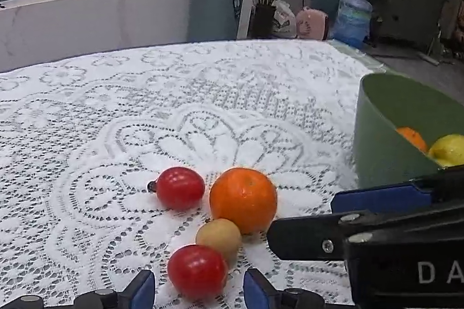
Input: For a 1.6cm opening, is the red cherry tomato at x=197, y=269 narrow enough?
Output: No
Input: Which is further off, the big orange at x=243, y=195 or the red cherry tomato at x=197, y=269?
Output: The big orange
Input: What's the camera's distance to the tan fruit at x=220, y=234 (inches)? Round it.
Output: ~8in
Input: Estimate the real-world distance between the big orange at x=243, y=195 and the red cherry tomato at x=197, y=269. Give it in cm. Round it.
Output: ~6cm
